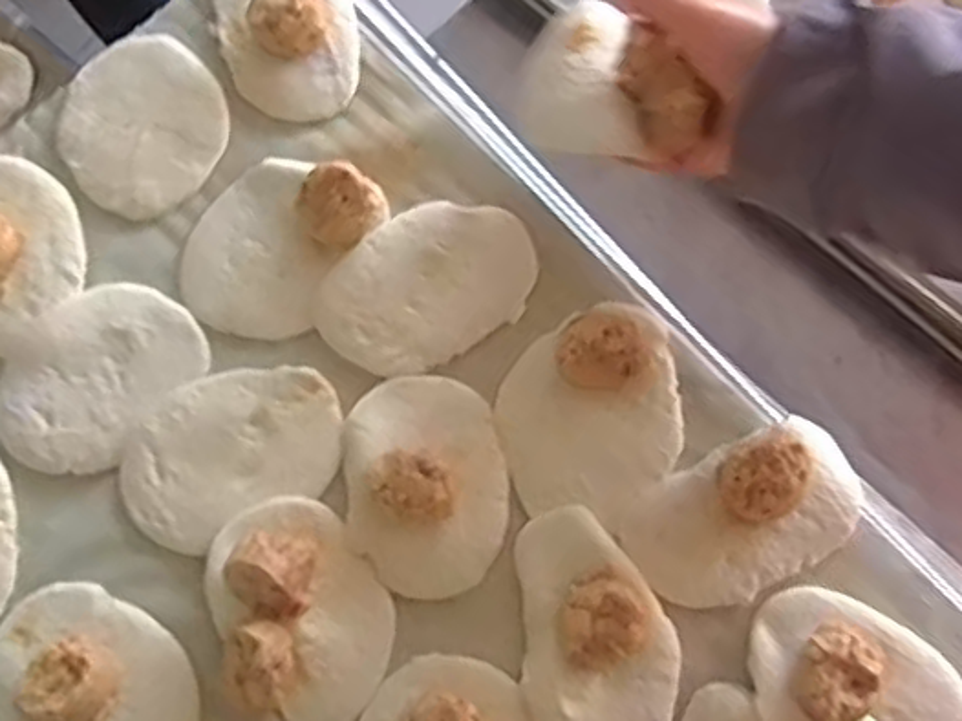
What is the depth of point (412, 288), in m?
0.522
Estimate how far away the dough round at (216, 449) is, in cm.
50.7
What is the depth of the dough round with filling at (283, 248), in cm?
52.3
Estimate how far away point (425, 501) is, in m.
0.480
